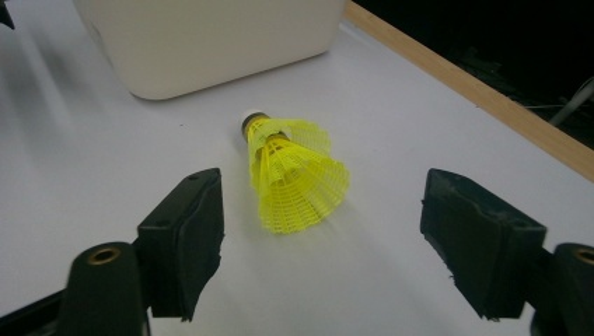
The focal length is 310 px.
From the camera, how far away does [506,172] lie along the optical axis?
0.282 m

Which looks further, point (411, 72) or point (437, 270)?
point (411, 72)

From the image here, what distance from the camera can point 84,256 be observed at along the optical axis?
6.3 cm

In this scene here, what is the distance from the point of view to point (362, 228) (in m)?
0.221

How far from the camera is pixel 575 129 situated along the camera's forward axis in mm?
1361

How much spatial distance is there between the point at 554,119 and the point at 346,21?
1.384 meters

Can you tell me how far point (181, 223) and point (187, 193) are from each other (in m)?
0.014

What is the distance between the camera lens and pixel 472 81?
16.33 inches

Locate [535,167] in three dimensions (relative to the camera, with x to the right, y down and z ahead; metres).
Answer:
(0.232, 0.000, 0.293)

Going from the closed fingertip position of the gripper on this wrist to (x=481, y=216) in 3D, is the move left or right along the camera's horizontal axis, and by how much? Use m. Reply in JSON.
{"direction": "right", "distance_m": 0.036}

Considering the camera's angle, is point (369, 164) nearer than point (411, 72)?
Yes

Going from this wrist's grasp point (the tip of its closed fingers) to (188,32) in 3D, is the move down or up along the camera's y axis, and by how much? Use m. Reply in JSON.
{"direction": "up", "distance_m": 0.113}

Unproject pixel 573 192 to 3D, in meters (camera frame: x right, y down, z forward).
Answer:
(0.255, 0.023, 0.278)

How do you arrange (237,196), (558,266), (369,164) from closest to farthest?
(558,266) < (237,196) < (369,164)

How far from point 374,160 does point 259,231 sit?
0.122 m

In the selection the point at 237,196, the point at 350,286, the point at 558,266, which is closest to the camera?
the point at 558,266

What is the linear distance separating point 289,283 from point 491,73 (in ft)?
5.704

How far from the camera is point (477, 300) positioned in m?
0.075

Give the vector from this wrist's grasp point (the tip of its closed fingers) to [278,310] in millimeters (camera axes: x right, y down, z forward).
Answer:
(-20, 77, 66)

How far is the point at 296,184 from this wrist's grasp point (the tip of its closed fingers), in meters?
0.115

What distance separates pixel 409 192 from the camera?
250 millimetres

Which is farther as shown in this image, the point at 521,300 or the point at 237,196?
the point at 237,196

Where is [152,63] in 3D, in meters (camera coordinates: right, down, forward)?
(-0.114, -0.082, 0.240)

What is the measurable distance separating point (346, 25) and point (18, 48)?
0.375 m

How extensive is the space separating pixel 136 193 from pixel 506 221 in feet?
0.711

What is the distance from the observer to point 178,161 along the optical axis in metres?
0.237

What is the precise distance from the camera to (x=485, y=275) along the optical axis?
72mm
